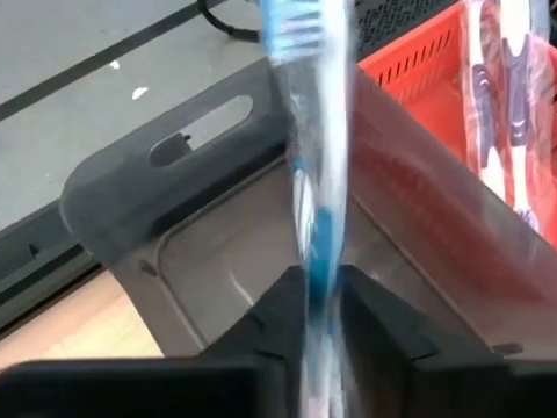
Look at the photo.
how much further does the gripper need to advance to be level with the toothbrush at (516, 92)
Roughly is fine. 11 centimeters.
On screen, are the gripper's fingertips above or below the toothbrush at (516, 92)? The gripper's fingertips appear below the toothbrush at (516, 92) in the image.
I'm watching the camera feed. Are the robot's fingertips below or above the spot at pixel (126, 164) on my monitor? In the image, the robot's fingertips are below the spot at pixel (126, 164).
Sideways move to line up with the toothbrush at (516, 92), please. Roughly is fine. Estimate: 11 centimeters right.
